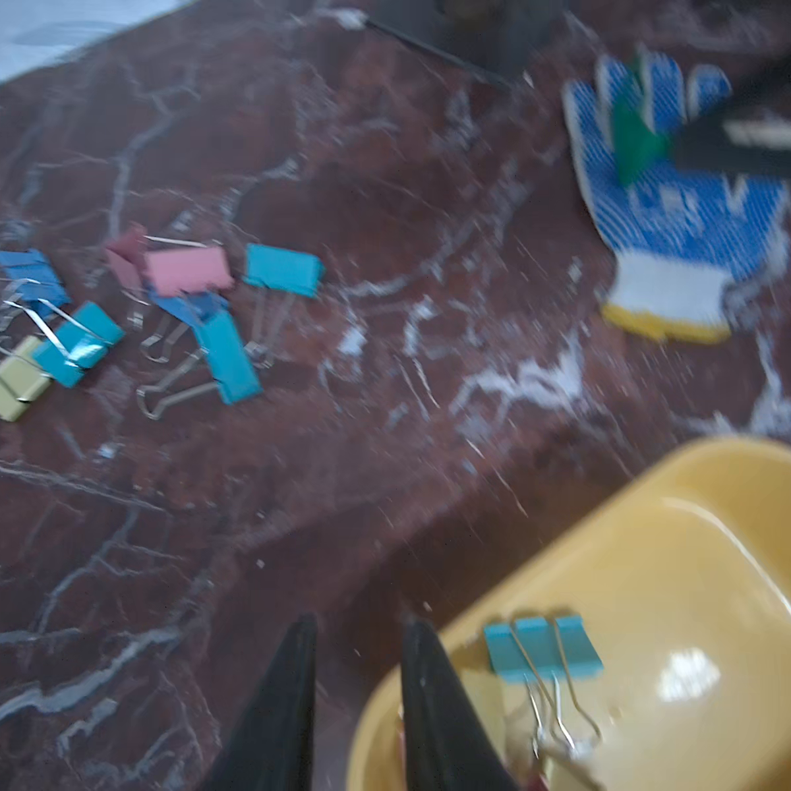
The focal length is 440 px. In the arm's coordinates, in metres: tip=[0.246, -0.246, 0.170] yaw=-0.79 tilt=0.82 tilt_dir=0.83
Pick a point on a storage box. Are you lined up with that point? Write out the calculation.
Storage box: at (754, 547)
Spot straight below the gripper: (373, 596)
Gap right in the picture ≈ 0.204 m
Gap up in the picture ≈ 0.022 m
Picture right, in the arm's axes = (cos(yaw), sin(yaw)) = (cos(-0.79), sin(-0.79)) = (0.704, -0.710)
Picture up, in the arm's axes = (-sin(yaw), cos(yaw)) = (0.710, 0.704)
Move = gap right × picture right + gap up × picture up = 0.204 × (0.704, -0.710) + 0.022 × (0.710, 0.704) = (0.159, -0.129) m
Target = tip + move = (0.246, -0.246) + (0.159, -0.129) = (0.405, -0.375) m
Length of the move = √(0.159² + (-0.129)²) = 0.205 m
Lined up (within 0.02 m)? 0.205 ≥ 0.02, so no
